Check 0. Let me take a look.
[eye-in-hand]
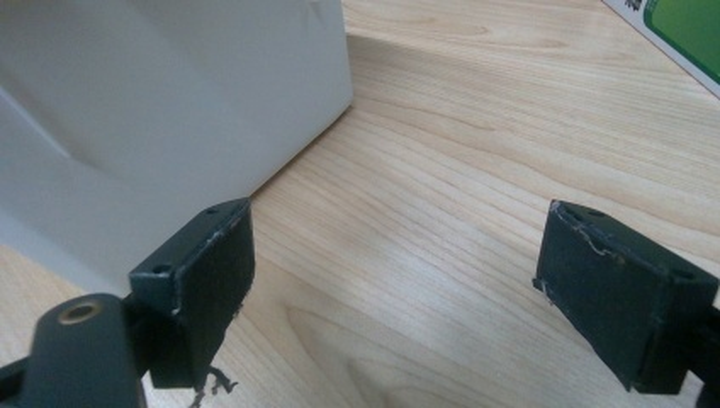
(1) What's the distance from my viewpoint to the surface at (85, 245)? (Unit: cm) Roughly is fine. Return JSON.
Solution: {"result_cm": 11}
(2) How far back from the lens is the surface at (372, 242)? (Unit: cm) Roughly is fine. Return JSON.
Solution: {"result_cm": 15}
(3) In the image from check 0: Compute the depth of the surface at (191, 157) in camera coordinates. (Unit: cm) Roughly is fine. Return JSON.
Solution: {"result_cm": 13}
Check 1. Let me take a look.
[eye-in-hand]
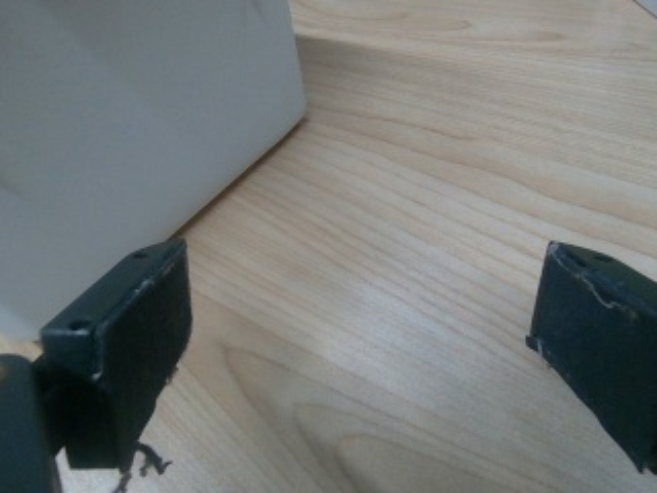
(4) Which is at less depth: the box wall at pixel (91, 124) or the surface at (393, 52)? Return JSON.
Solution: {"result": "box wall at pixel (91, 124)"}
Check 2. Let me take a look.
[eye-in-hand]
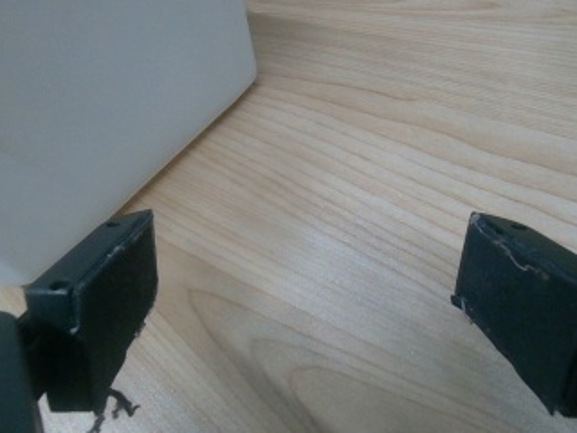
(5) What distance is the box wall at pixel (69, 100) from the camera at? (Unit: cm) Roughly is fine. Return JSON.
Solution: {"result_cm": 12}
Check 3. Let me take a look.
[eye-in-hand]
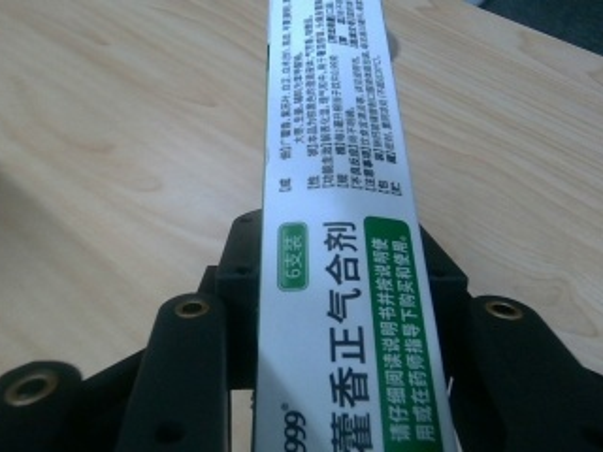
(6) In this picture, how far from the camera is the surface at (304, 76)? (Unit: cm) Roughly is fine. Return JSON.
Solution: {"result_cm": 10}
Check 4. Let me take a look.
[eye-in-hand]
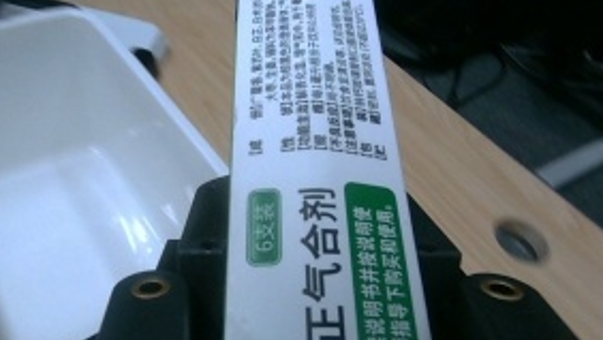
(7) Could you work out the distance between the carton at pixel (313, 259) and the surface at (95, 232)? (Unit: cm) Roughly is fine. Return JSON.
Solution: {"result_cm": 32}
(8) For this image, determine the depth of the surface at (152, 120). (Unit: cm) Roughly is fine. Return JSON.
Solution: {"result_cm": 30}
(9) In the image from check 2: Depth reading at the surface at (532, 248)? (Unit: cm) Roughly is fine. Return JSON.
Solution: {"result_cm": 7}
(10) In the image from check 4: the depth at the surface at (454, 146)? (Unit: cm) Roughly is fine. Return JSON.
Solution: {"result_cm": 51}
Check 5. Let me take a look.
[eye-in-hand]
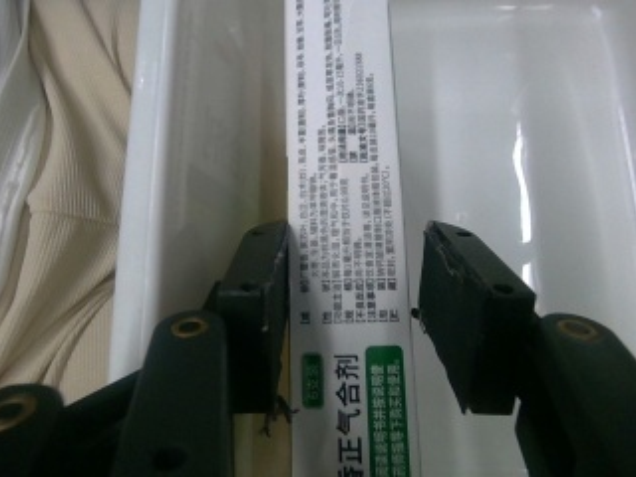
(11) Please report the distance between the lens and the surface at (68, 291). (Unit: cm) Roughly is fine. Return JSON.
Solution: {"result_cm": 23}
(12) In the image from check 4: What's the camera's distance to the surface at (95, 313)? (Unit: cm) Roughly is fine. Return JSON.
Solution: {"result_cm": 30}
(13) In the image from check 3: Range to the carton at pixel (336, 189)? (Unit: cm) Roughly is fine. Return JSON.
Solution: {"result_cm": 8}
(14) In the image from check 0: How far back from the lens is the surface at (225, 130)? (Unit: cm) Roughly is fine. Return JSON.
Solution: {"result_cm": 14}
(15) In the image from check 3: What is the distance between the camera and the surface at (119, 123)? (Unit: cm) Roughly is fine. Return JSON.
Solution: {"result_cm": 24}
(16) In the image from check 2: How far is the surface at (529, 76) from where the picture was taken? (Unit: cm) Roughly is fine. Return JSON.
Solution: {"result_cm": 18}
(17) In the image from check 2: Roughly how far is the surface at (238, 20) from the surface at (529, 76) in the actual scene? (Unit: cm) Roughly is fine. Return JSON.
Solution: {"result_cm": 13}
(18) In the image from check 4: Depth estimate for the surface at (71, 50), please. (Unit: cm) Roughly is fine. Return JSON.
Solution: {"result_cm": 33}
